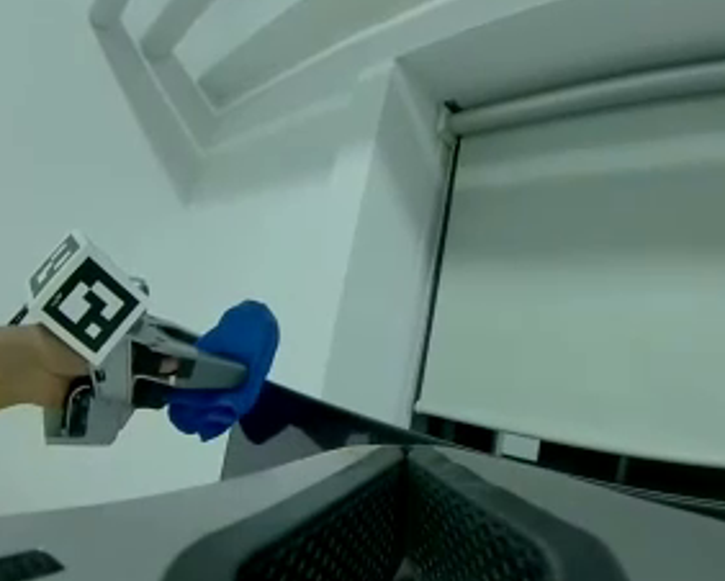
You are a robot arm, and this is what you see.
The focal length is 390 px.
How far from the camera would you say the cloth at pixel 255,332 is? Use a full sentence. The camera sees the cloth at pixel 255,332 at a depth of 372 mm.
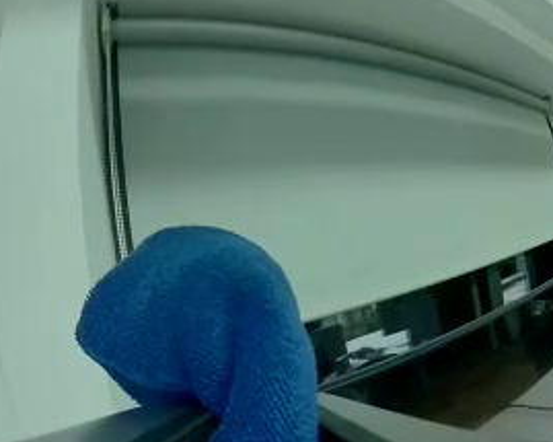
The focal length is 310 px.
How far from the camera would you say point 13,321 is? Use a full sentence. The camera sees point 13,321 at a depth of 206 mm.
